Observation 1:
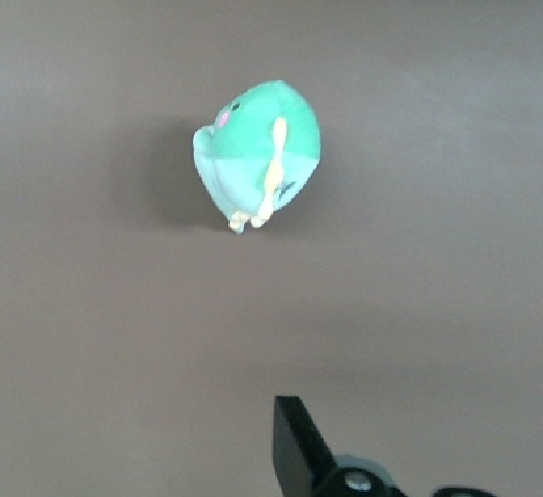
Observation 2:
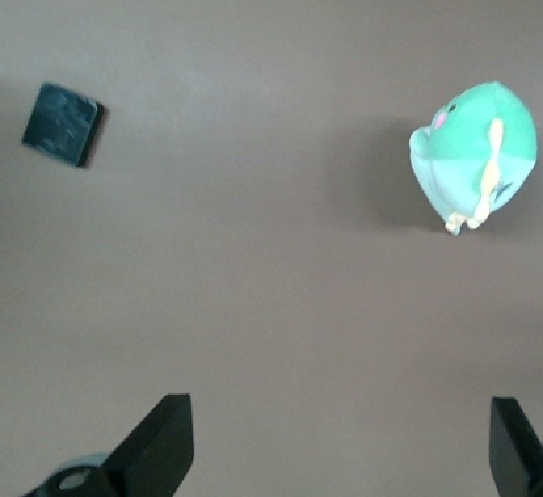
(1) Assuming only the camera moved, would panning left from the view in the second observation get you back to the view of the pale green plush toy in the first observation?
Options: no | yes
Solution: no
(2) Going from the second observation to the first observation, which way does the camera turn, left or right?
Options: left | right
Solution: right
